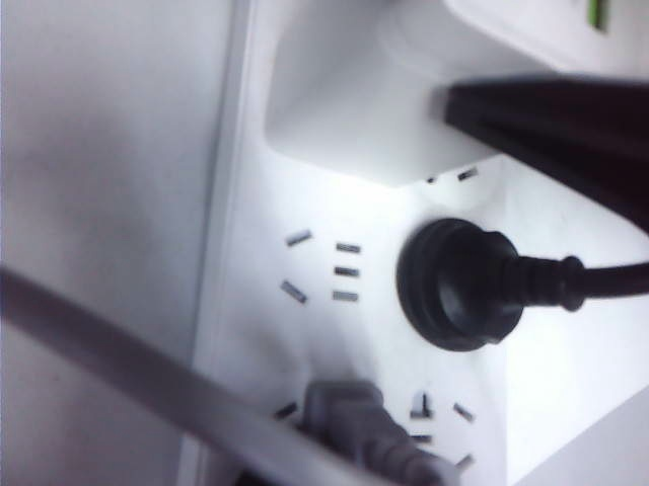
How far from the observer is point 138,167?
11.6 centimetres

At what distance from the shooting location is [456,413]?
0.13 metres

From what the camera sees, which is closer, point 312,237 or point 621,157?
point 621,157

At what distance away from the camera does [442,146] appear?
9.5 cm

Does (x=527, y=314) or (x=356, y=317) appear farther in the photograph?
(x=527, y=314)

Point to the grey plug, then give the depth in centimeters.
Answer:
[355,426], 9.6 centimeters

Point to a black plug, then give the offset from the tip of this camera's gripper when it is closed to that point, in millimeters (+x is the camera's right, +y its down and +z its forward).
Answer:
(461, 287), offset (42, -27, 21)

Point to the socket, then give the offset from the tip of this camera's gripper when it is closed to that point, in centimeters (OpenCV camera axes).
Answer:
(346,272), offset (1.3, -3.1, 2.1)

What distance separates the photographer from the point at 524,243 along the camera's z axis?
17.5 centimetres

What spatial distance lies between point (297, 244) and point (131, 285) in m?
0.04

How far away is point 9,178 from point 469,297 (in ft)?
0.36

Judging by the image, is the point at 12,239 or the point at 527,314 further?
the point at 527,314

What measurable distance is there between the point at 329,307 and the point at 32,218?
71mm

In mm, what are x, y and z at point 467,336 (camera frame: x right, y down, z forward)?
(34, 24, 118)

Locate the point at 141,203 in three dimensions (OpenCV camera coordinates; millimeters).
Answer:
(-48, -10, 116)

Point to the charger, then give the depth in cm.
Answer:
(355,101), 8.3 cm

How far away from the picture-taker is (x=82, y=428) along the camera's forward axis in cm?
10.5

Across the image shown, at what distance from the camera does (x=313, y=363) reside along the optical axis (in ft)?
0.36

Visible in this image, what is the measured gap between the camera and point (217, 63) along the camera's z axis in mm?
128

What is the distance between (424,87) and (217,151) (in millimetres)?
69

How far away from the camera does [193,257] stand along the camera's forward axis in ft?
0.39
